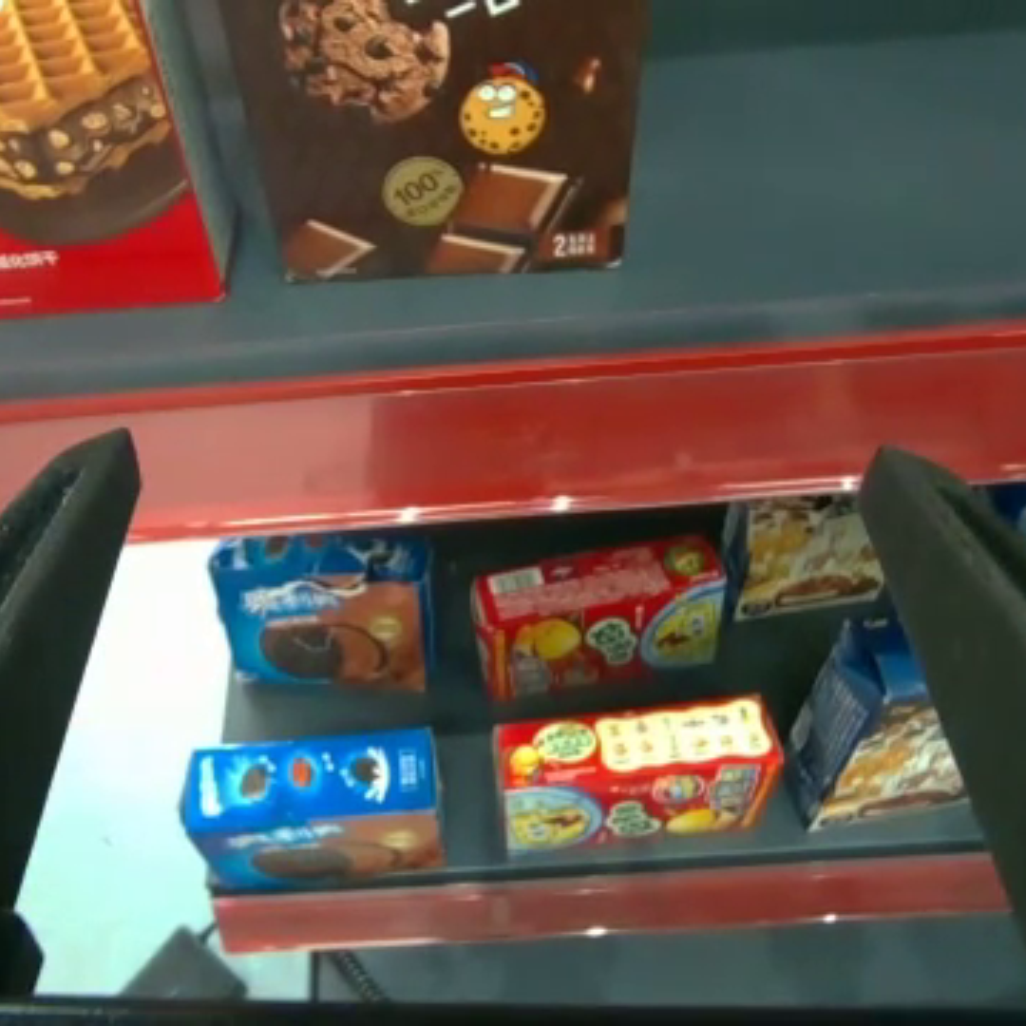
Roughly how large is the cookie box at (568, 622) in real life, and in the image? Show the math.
Actual span ≈ 14.3 cm
Edges: (477, 638), (721, 597)
Span in the image = sqrt((721 - 477)^2 + (638 - 597)^2) = 247 px
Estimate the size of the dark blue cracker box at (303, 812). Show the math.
Actual span ≈ 12.7 cm
Edges: (184, 823), (437, 801)
Span in the image = sqrt((437 - 184)^2 + (823 - 801)^2) = 254 px
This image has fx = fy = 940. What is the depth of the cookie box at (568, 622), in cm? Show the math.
Distance = focal length * actual span / span in the image = 940 * 14.3 / 247 = 54.4 cm
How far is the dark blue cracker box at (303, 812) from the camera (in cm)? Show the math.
Distance = focal length * actual span / span in the image = 940 * 12.7 / 254 = 47.0 cm
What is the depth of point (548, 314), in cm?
22.4
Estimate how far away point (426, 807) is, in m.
0.461
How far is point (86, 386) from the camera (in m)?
0.228
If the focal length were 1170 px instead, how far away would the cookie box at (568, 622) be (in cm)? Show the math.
Distance = focal length * actual span / span in the image = 1170 * 14.3 / 247 = 67.7 cm
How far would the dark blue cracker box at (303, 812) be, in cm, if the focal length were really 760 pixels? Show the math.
Distance = focal length * actual span / span in the image = 760 * 12.7 / 254 = 38.0 cm
